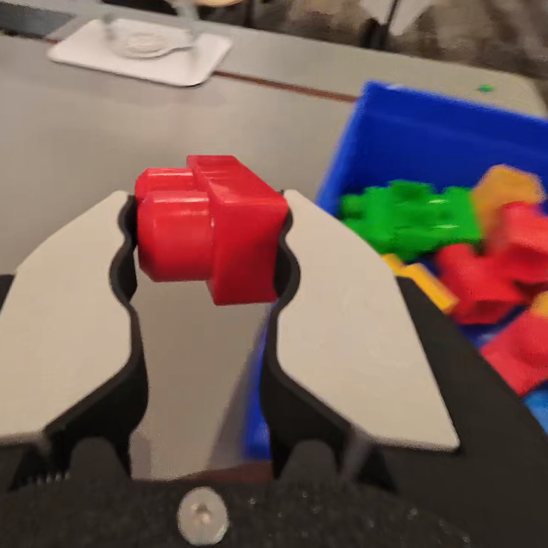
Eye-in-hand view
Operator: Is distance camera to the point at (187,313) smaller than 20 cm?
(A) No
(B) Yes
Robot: A
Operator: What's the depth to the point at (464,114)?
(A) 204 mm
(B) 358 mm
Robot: B
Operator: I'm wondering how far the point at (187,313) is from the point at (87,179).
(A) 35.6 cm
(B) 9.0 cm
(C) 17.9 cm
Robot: C
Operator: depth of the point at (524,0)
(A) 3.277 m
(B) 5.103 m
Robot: A
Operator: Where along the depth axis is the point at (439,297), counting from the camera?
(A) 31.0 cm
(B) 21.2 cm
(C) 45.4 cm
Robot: A
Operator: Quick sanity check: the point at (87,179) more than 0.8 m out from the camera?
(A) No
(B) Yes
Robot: A
